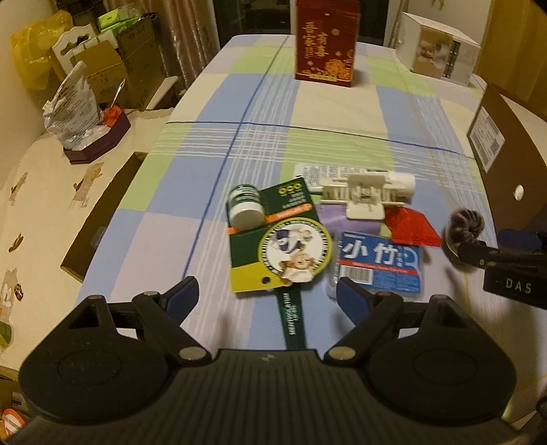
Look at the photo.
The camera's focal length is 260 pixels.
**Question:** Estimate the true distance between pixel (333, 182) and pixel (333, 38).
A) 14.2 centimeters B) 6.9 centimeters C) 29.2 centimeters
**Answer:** C

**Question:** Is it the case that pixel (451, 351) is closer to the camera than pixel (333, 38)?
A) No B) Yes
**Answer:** B

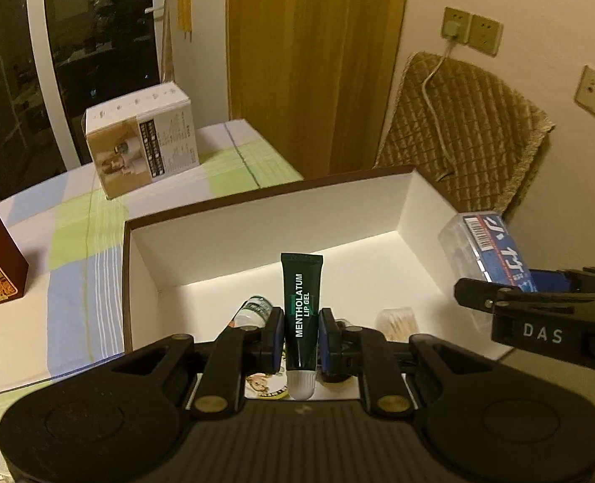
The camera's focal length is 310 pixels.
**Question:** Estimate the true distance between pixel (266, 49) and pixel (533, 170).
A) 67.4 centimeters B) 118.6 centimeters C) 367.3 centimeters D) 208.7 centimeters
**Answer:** A

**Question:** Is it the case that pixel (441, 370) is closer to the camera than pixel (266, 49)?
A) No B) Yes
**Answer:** B

